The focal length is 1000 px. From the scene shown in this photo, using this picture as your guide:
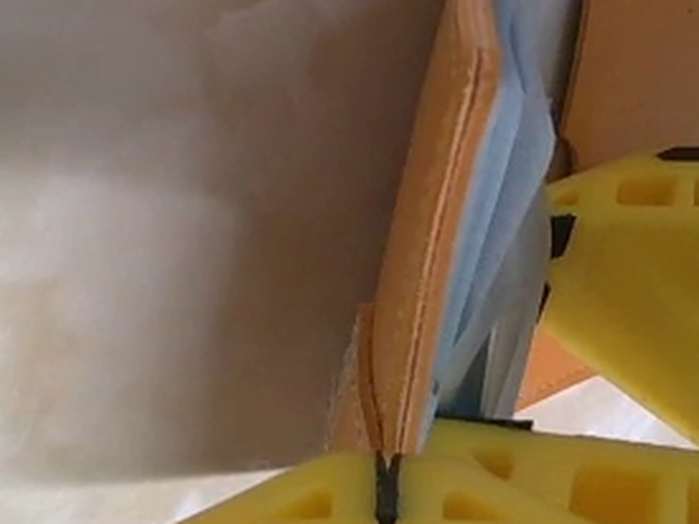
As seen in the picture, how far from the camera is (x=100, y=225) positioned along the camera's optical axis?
0.430 ft

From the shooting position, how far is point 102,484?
5.95 inches

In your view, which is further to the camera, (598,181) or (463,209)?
(598,181)

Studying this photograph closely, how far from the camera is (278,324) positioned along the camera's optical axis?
0.526ft

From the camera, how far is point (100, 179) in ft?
0.419

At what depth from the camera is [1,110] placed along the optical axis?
116 mm

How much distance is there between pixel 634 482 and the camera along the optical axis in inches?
4.64

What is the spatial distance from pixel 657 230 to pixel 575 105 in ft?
0.093

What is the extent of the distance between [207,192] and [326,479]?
0.062 metres

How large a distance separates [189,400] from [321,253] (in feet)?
0.098

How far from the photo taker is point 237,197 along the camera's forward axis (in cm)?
14.4

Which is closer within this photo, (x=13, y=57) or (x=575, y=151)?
(x=13, y=57)

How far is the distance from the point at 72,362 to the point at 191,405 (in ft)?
0.078

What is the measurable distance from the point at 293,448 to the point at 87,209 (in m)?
0.065

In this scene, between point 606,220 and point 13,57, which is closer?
point 13,57

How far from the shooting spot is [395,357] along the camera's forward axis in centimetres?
11.2

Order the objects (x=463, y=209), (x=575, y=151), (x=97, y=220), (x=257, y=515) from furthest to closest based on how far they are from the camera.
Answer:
(x=575, y=151) → (x=97, y=220) → (x=463, y=209) → (x=257, y=515)

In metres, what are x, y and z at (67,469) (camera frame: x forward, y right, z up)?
(0.146, -0.039, -0.029)

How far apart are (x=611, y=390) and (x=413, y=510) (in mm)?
173

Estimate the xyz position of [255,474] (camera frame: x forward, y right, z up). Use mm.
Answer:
(172, -15, -35)

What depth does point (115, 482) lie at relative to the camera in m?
0.152

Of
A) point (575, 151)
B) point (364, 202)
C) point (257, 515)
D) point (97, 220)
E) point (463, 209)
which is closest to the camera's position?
point (257, 515)

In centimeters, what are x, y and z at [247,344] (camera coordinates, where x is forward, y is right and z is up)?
(15.8, -1.6, -1.2)
